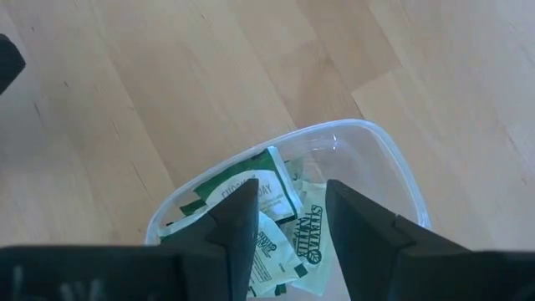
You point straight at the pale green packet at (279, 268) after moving 4 millimeters left and 61 millimeters down.
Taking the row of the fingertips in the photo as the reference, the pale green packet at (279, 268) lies below it.
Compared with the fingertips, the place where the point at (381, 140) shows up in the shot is higher.
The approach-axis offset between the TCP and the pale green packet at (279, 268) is 24 millimeters.
